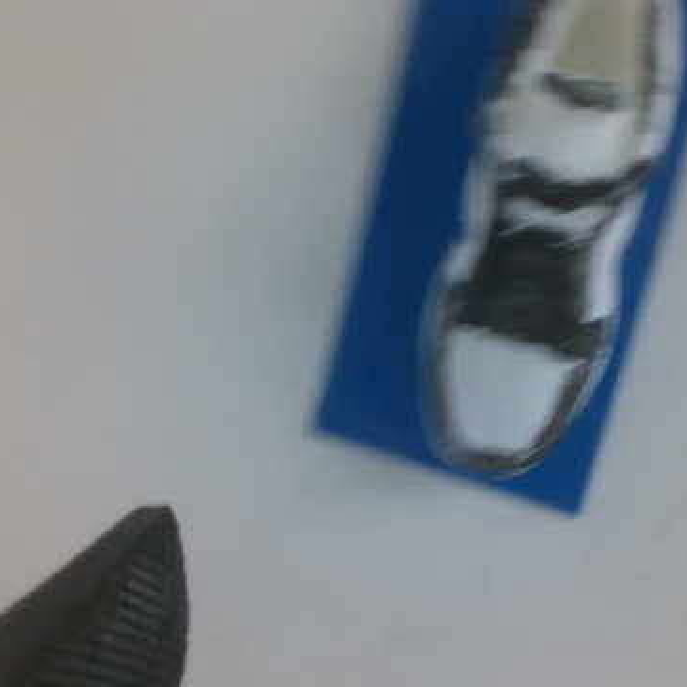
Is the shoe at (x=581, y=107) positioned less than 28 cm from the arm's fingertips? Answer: Yes.
